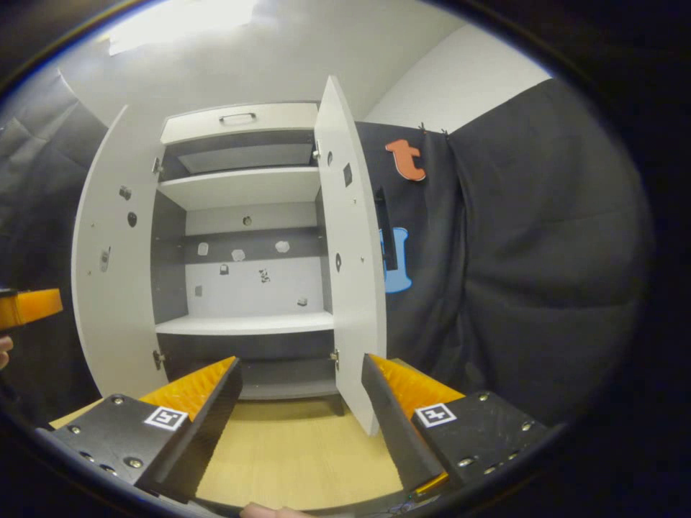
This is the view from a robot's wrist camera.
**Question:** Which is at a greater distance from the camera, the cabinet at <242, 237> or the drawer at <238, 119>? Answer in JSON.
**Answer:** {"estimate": "cabinet"}

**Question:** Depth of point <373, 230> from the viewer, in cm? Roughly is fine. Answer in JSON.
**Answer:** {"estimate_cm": 30}

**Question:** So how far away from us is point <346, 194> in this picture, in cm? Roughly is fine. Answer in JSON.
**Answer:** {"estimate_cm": 38}

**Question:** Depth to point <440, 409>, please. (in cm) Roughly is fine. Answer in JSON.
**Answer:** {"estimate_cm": 7}

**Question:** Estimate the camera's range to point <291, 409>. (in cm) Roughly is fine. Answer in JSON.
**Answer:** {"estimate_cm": 53}

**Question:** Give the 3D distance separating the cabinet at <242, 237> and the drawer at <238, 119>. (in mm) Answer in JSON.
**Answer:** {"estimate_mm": 473}

